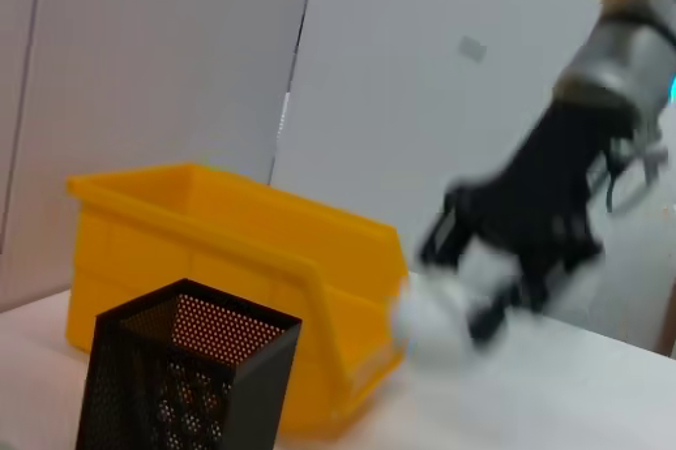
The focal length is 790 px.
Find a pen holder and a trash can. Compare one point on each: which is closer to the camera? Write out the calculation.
Pen holder: at (176, 402), depth ≈ 35.9 cm
Trash can: at (223, 232), depth ≈ 48.8 cm
Comparison: 35.9 < 48.8
Closer: pen holder
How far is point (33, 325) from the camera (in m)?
0.584
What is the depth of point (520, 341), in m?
0.771
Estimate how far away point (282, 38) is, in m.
0.882
